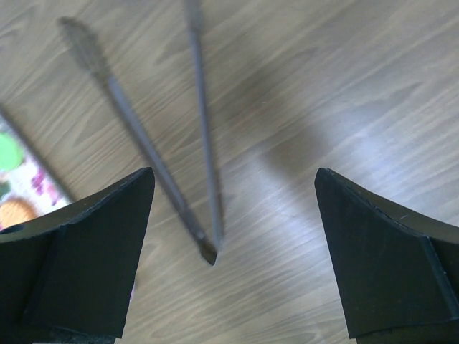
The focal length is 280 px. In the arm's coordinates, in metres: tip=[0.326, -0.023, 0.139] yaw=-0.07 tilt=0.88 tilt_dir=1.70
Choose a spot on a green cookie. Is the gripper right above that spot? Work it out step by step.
Green cookie: at (11, 154)
Going straight down, the gripper lands at: (264, 186)
Offset right in the image ≈ -0.298 m
Offset up in the image ≈ 0.037 m
Image right, in the arm's axes = (cos(yaw), sin(yaw)) = (cos(-0.07), sin(-0.07)) = (0.998, -0.070)
Image up, in the arm's axes = (-sin(yaw), cos(yaw)) = (0.070, 0.998)
Move = offset right × image right + offset up × image up = -0.298 × (0.998, -0.070) + 0.037 × (0.070, 0.998) = (-0.295, 0.058) m
Target = tip + move = (0.326, -0.023) + (-0.295, 0.058) = (0.031, 0.035) m
Distance to move = √((-0.295)² + 0.058²) = 0.301 m
Lined up (within 0.02 m)? 0.301 ≥ 0.02, so no
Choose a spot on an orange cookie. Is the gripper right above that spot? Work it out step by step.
Orange cookie: at (16, 211)
Going straight down, the gripper lands at: (264, 186)
Offset right in the image ≈ -0.294 m
Offset up in the image ≈ -0.031 m
Image right, in the arm's axes = (cos(yaw), sin(yaw)) = (cos(-0.07), sin(-0.07)) = (0.998, -0.070)
Image up, in the arm's axes = (-sin(yaw), cos(yaw)) = (0.070, 0.998)
Move = offset right × image right + offset up × image up = -0.294 × (0.998, -0.070) + (-0.031) × (0.070, 0.998) = (-0.296, -0.010) m
Target = tip + move = (0.326, -0.023) + (-0.296, -0.010) = (0.030, -0.033) m
Distance to move = √((-0.296)² + (-0.010)²) = 0.296 m
Lined up (within 0.02 m)? 0.296 ≥ 0.02, so no
